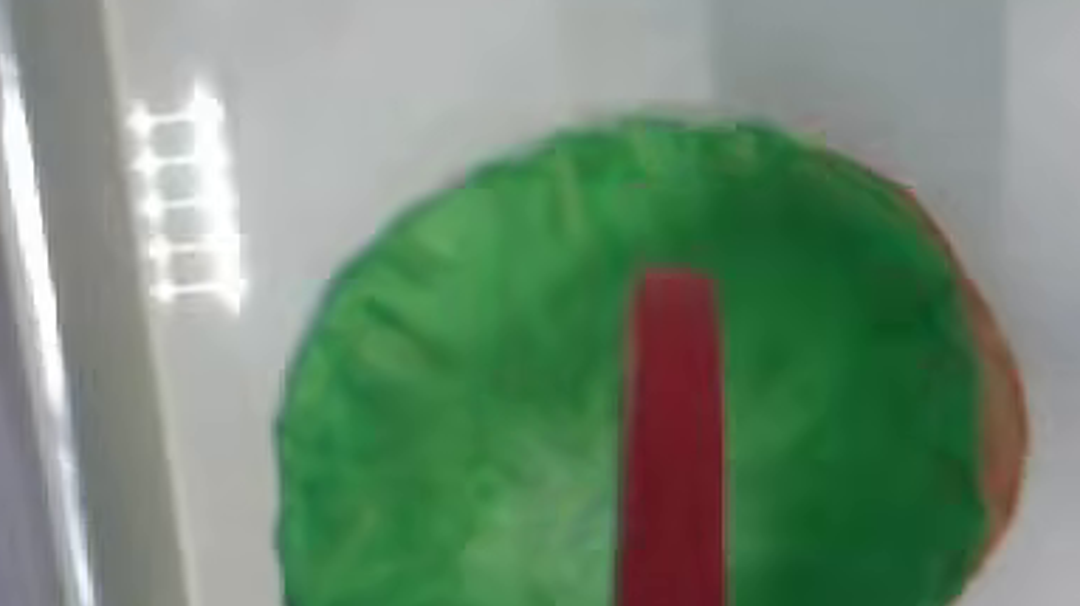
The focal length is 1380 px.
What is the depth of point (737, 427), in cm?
22.7
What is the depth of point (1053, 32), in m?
0.233
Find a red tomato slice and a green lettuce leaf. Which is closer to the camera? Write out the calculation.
Red tomato slice: pixel (669, 562), depth ≈ 10.0 cm
Green lettuce leaf: pixel (477, 474), depth ≈ 22.6 cm
Compare the depths: 10.0 < 22.6
Closer to the camera: red tomato slice
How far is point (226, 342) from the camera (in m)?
0.239
